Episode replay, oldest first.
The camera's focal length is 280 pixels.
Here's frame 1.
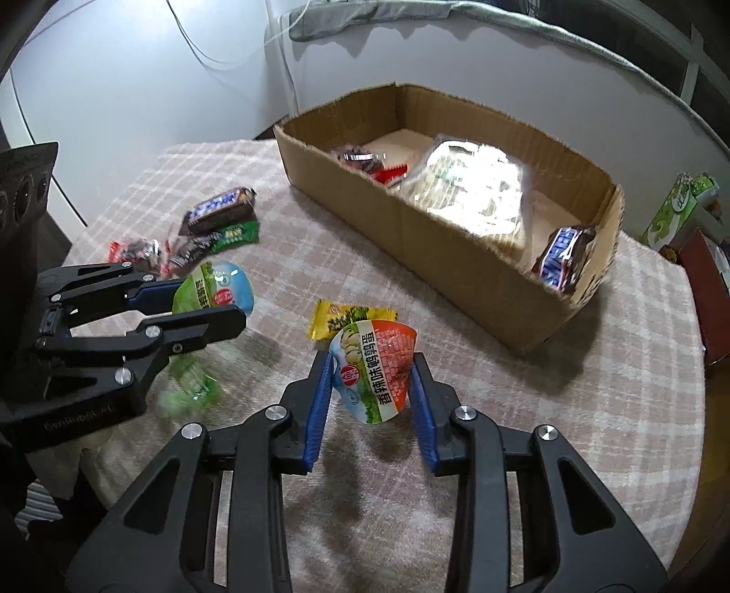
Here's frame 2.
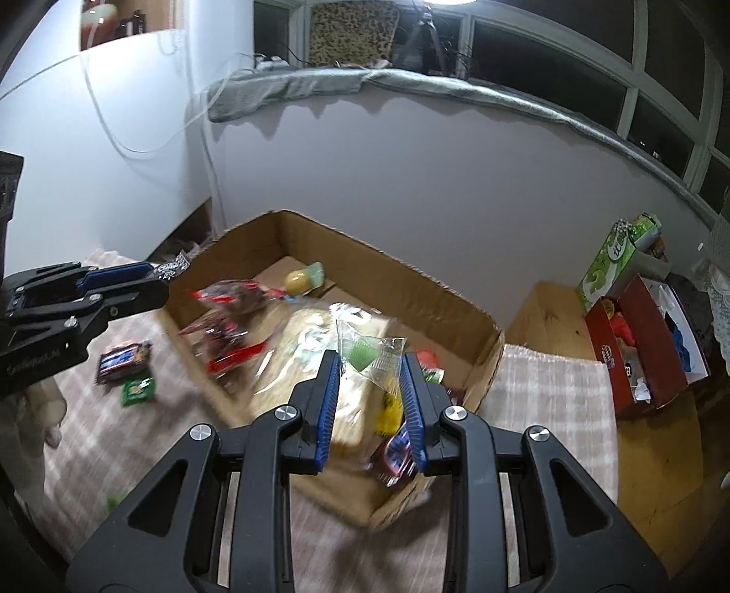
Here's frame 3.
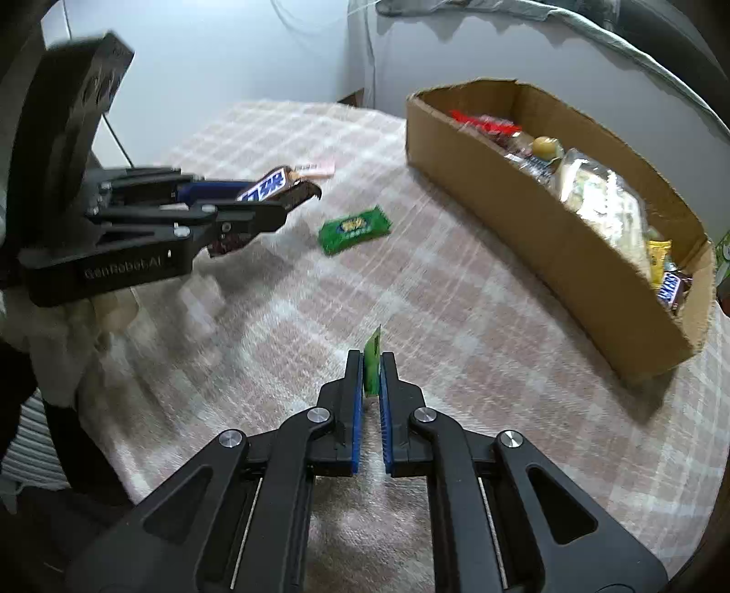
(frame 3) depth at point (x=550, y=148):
20 cm.
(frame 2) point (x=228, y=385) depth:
21 cm.
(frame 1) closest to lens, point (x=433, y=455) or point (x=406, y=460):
Point (x=433, y=455).
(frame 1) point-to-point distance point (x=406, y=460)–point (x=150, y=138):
60 cm.
